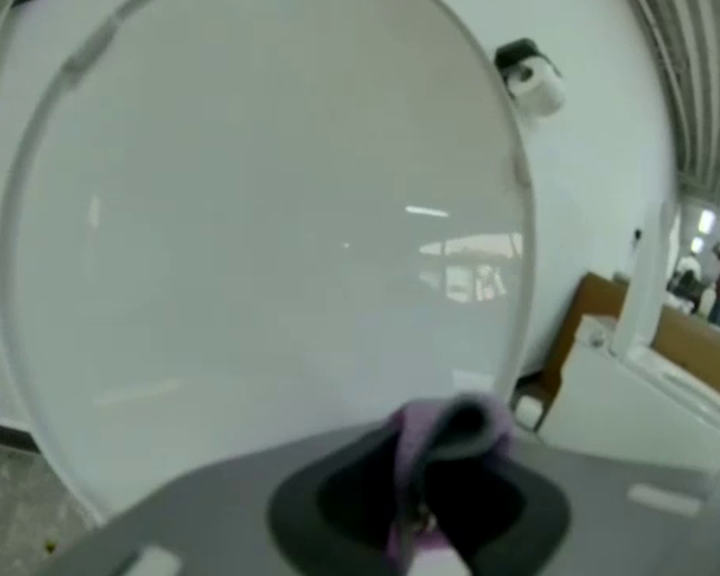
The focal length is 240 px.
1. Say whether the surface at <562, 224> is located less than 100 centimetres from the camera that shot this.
yes
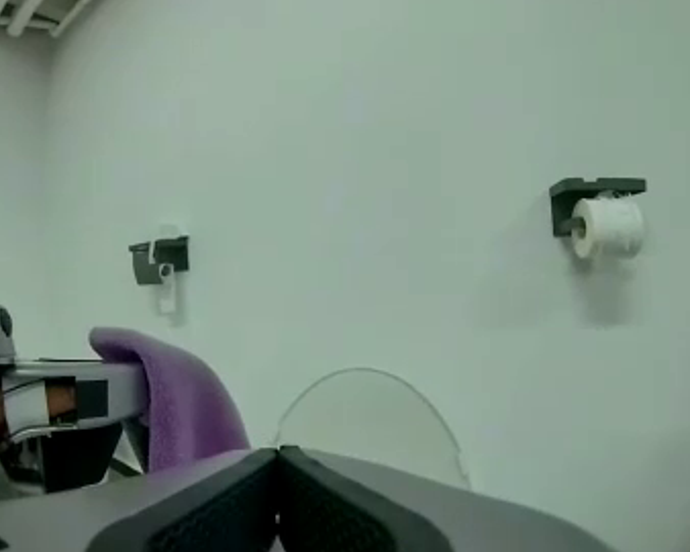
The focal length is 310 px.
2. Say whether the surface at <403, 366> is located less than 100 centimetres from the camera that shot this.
yes
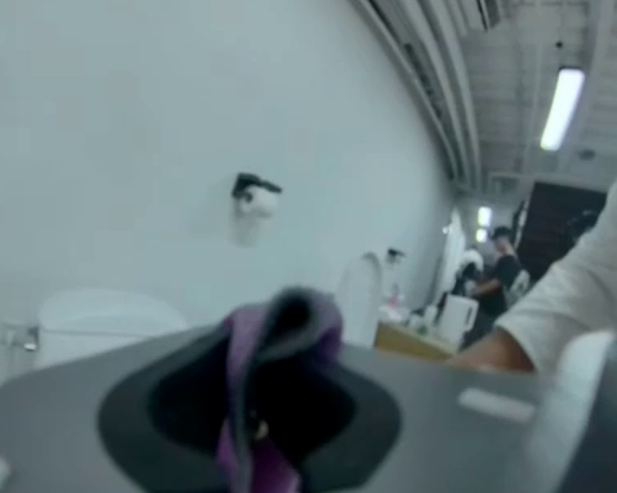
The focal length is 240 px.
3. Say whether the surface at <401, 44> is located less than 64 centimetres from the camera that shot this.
no
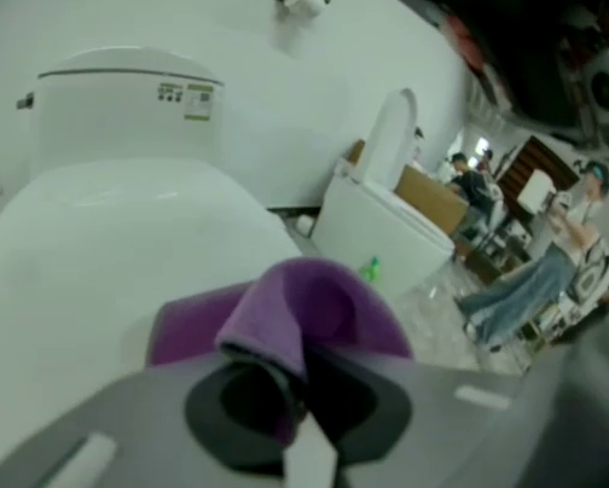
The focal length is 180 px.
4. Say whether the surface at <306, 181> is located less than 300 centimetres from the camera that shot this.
yes
